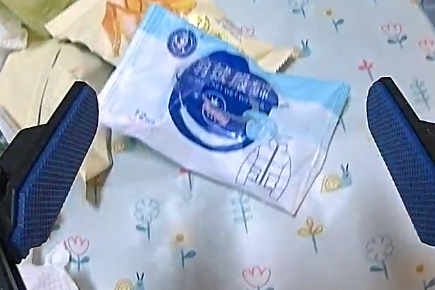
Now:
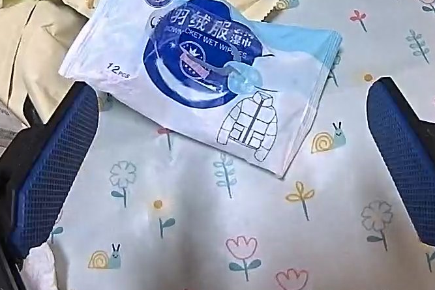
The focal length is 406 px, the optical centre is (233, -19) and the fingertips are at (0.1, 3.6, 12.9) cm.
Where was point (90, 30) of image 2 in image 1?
[118, 78]
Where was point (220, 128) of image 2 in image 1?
[239, 170]
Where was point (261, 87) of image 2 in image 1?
[277, 134]
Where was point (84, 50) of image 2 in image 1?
[112, 97]
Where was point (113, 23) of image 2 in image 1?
[140, 72]
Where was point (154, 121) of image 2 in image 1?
[177, 163]
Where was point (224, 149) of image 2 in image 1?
[241, 189]
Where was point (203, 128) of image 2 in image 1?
[223, 170]
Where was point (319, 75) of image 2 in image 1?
[329, 123]
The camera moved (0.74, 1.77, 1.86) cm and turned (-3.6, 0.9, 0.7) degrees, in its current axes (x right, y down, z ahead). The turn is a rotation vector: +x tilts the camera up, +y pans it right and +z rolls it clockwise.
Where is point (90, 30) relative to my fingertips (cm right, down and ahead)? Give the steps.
In image 1: (118, 78)
Lens distortion: small
With the camera's turn undone = (118, 78) rotated by (3.6, -0.9, -0.7) degrees = (114, 53)
Parallax in x = 114 − 90 = 24 px
Pixels from centre = 114 − 233 = -119 px
Depth = (focal length × move right − pixels from centre × move ahead) ÷ parallax = (406 × 0.74 − (-119) × 1.86) ÷ 24 = (300.44 − (-221.34)) ÷ 24 = 521.78 ÷ 24 = 21.7 cm
Right of the camera ≈ -8.0 cm
Down from the camera ≈ 2.7 cm
From the fingertips = (right, down, depth) − fingertips = (-8.0, 2.7, 21.7) − (0.1, 3.6, 12.9) = (-8.1, -0.9, 8.8) cm
Between the fingers? no
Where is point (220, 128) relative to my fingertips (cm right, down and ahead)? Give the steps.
In image 1: (239, 170)
Lens distortion: noticeable, but triangulation still works here
With the camera's turn undone = (239, 170) rotated by (3.6, -0.9, -0.7) degrees = (235, 140)
Parallax in x = 235 − 220 = 15 px
Pixels from centre = 235 − 233 = 2 px
Depth = (focal length × move right − pixels from centre × move ahead) ÷ parallax = (406 × 0.74 − 2 × 1.86) ÷ 15 = (300.44 − 3.72) ÷ 15 = 296.72 ÷ 15 = 19.8 cm
Right of the camera ≈ -0.6 cm
Down from the camera ≈ 7.5 cm
From the fingertips = (right, down, depth) − fingertips = (-0.6, 7.5, 19.8) − (0.1, 3.6, 12.9) = (-0.7, 3.9, 6.9) cm
Between the fingers? no
